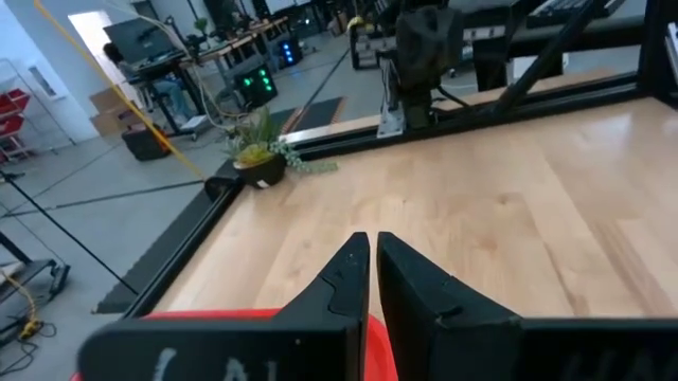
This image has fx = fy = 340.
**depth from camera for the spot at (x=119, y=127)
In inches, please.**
Around 215.7 in.

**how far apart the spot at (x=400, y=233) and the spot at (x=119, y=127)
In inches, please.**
They're about 249.0 in apart.

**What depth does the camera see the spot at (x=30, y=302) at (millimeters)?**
Close to 2116 mm.

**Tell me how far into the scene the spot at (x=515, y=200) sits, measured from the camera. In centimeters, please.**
Estimated at 43.3 cm.

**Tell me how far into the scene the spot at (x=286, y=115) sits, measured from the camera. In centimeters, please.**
381.0 cm from the camera.

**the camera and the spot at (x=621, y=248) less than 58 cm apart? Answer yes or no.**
Yes

